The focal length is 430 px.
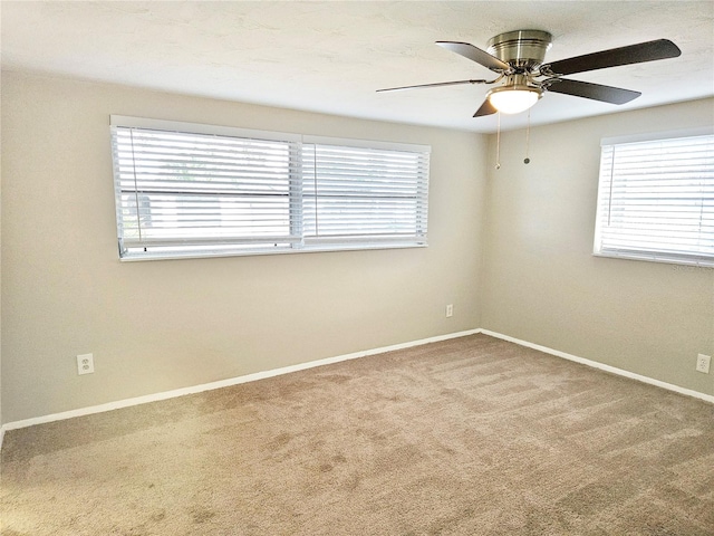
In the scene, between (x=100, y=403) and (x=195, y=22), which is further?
(x=100, y=403)

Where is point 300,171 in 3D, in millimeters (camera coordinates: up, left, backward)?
(789, 461, -3508)

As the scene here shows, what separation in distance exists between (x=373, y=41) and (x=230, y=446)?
90.3 inches

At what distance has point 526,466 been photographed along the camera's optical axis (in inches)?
91.2

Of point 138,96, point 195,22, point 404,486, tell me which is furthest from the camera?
point 138,96

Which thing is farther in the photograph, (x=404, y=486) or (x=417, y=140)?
(x=417, y=140)

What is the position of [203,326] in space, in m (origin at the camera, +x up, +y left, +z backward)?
(-0.44, 1.15, -3.22)

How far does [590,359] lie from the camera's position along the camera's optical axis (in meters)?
3.82

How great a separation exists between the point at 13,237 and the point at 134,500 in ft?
5.61

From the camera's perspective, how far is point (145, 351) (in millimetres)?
3035

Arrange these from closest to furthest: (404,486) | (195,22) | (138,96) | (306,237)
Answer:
(195,22)
(404,486)
(138,96)
(306,237)

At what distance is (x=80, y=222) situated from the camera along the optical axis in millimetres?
2744

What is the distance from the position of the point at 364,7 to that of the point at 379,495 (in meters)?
2.14

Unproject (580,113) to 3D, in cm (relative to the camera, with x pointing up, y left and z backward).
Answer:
(125, -181, -347)

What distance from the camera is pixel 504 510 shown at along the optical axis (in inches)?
77.9

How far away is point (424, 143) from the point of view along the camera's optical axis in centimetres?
415

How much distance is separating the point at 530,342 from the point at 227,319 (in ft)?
9.71

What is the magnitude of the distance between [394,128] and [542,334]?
2.45m

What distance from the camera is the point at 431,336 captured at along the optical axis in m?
4.50

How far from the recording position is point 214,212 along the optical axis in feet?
10.4

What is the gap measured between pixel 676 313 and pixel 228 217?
347cm

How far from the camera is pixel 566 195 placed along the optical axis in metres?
3.92

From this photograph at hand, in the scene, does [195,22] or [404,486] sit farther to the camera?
[404,486]
